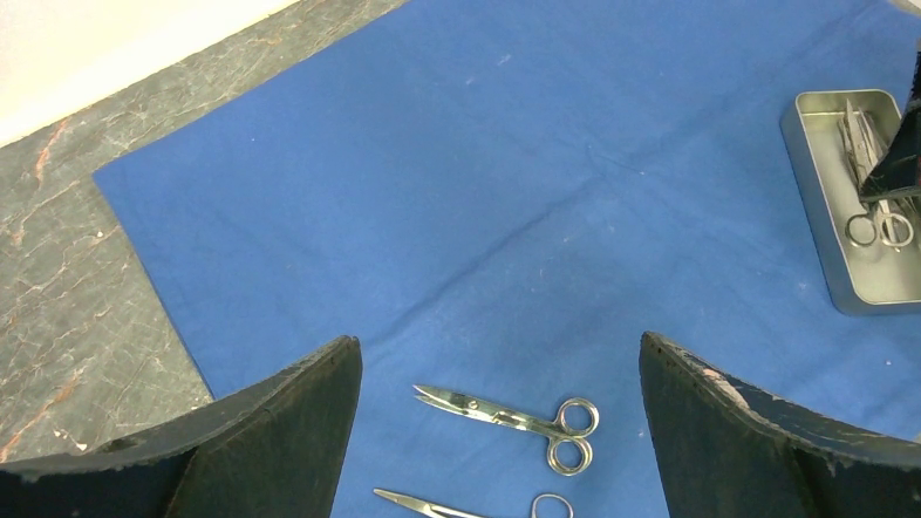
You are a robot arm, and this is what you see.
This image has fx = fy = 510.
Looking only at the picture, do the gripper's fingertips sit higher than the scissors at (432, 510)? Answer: Yes.
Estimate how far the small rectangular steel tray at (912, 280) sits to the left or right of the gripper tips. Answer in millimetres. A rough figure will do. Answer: Estimate: 332 millimeters to the right.
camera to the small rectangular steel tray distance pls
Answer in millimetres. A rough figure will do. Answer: The camera is 405 millimeters from the small rectangular steel tray.
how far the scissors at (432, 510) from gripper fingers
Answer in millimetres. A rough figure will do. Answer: Close to 251 millimeters.
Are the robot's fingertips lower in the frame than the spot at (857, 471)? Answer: No.
